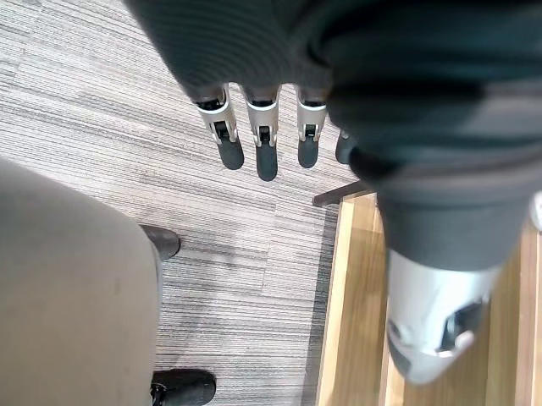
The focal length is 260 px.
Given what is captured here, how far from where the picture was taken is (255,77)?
6.6 cm

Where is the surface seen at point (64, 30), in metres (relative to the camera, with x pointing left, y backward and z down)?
(0.406, -0.474, -0.342)

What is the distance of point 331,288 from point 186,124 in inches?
18.22

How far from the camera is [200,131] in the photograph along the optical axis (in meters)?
0.551

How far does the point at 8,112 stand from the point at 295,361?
74.1 cm

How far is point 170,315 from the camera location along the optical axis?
1.650 ft

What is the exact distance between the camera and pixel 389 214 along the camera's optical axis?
0.054 meters

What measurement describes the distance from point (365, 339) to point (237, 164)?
491 millimetres

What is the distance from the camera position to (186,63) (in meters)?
0.063

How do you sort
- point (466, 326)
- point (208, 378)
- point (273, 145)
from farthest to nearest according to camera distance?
point (208, 378) → point (273, 145) → point (466, 326)

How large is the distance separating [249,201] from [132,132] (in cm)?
27.0

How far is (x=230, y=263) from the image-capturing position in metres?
0.552

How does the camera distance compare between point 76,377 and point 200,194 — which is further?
point 200,194

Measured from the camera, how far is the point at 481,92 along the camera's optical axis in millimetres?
40

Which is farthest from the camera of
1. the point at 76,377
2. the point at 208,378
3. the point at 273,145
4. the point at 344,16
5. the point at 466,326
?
the point at 208,378

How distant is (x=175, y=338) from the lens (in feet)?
1.649

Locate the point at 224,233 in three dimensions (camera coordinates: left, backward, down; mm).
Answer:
(118, -552, 48)

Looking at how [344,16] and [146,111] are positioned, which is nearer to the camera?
[344,16]

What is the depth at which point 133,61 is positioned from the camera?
1.684 feet

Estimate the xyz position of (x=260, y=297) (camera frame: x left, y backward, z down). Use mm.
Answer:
(42, -570, 194)

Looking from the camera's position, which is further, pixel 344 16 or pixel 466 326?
pixel 466 326

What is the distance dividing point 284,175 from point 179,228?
0.266 meters

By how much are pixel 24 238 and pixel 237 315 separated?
1.613 ft
